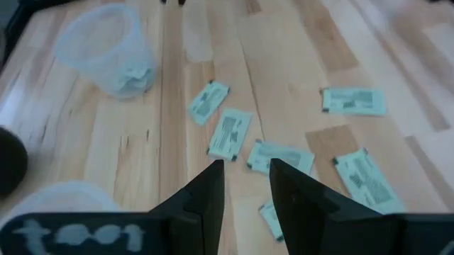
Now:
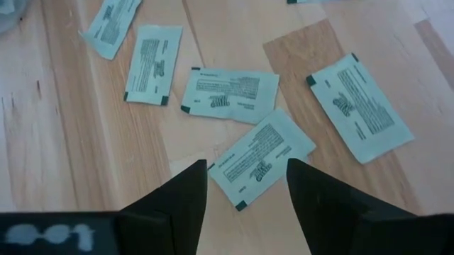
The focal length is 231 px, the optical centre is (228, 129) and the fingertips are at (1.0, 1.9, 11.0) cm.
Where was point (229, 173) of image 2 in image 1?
[274, 213]
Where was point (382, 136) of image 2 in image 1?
[383, 205]
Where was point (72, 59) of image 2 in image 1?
[175, 121]
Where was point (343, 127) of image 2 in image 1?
[356, 195]
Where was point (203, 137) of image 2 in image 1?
[259, 186]
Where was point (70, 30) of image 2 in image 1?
[177, 103]
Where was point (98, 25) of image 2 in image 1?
[197, 103]
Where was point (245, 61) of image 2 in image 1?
[292, 142]
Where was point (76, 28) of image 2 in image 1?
[181, 103]
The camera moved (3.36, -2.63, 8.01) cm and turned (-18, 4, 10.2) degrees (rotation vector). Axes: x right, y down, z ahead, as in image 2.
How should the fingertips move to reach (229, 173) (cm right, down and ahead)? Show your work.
Same point in image 1: (274, 213)
Lens distortion: small
Corrected for the turn = (274, 213) rotated by (18, -4, -10.2) degrees = (262, 130)
Disparity in y = 130 - 173 = -43 px
Pixels from centre = 130 - 129 = 1 px
Depth = (focal length * move down - pixels from centre * move ahead) / disparity = (231 * (-2.63) - 1 * 8.01) / (-43) = (-607.53 - 8.01) / (-43) = -615.54 / (-43) = 14.3 cm
Right of the camera = (x - centre x) * depth / focal length = (229 - 228) * 14.3 / 231 = 0.1 cm
Down from the camera = (y - centre y) * depth / focal length = (173 - 129) * 14.3 / 231 = 2.7 cm
Offset = (right, down, depth) - fingertips = (0.1, 2.7, 14.3) - (1.0, 1.9, 11.0) = (-0.9, 0.8, 3.3) cm
Between the fingers? no
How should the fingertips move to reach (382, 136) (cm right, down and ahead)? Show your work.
Same point in image 1: (383, 205)
Lens distortion: small
Corrected for the turn = (383, 205) rotated by (18, -4, -10.2) degrees = (360, 104)
Disparity in y = 104 - 136 = -32 px
Pixels from centre = 104 - 129 = -25 px
Depth = (focal length * move down - pixels from centre * move ahead) / disparity = (231 * (-2.63) - (-25) * 8.01) / (-32) = (-607.53 - (-200.25)) / (-32) = -407.28 / (-32) = 12.7 cm
Right of the camera ~ 8.6 cm
Down from the camera ~ 0.4 cm
Offset = (right, down, depth) - fingertips = (8.6, 0.4, 12.7) - (1.0, 1.9, 11.0) = (7.6, -1.5, 1.7) cm
Between the fingers? no
